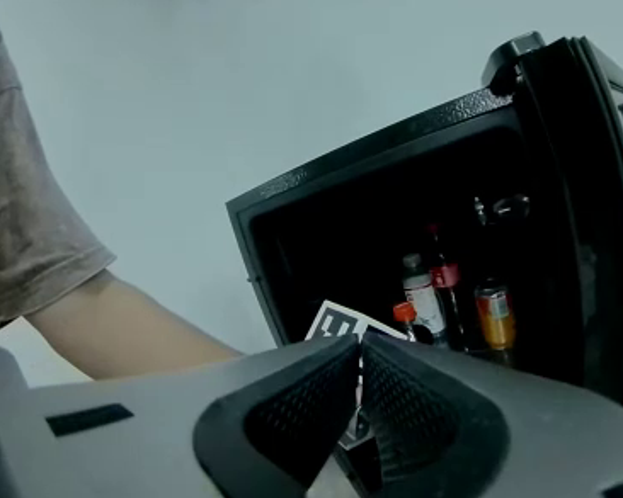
Is an orange can visible?
Yes
the depth at pixel x=331, y=63 (cm)? Roughly is fine. Number only.
59
